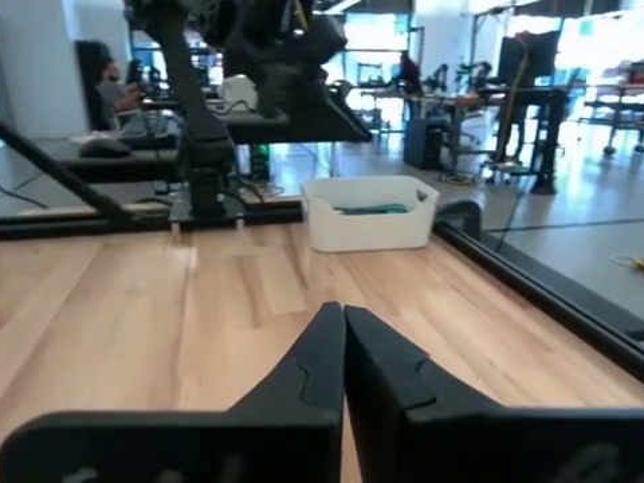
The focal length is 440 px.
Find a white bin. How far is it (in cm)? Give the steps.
Location: (341, 232)
Edge pixels: (304, 216), (434, 210)
Span in pixels = sqrt((434 - 304)^2 + (216 - 210)^2) = 130 px
True span: about 19.0 cm
Depth = focal length * true span / span in pixels = 440 * 19.0 / 130 = 64.3 cm
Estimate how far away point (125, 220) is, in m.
0.712
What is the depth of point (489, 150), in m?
4.453
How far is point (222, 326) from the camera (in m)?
0.454
